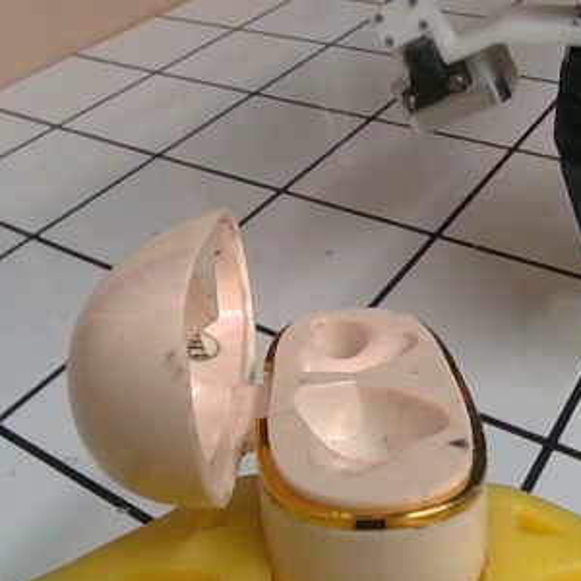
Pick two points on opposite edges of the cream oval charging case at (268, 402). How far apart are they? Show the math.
Actual span ≈ 3.7 cm
Opposite edges: (88, 300), (447, 503)
Apparent span = √((447 − 88)² + (503 − 300)²) = 412 px
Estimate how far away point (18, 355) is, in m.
0.35
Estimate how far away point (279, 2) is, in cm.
72.0
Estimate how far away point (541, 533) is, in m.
0.08
